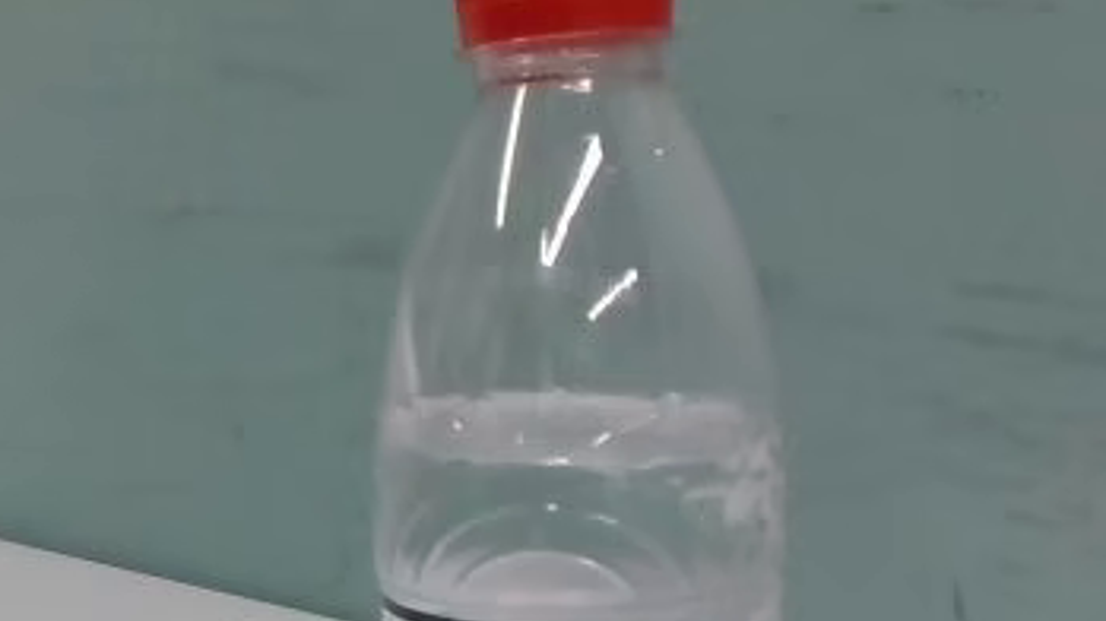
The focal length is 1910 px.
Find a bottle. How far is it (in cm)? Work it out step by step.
Location: (581, 435)
Edge pixels: (378, 500), (781, 500)
Span in pixels = 781 − 378 = 403 px
True span ≈ 6.0 cm
Distance = focal length × true span ÷ span in pixels = 1910 × 6.0 ÷ 403 = 28.4 cm
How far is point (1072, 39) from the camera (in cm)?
50.5
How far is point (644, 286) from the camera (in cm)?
27.8
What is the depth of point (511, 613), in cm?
27.6
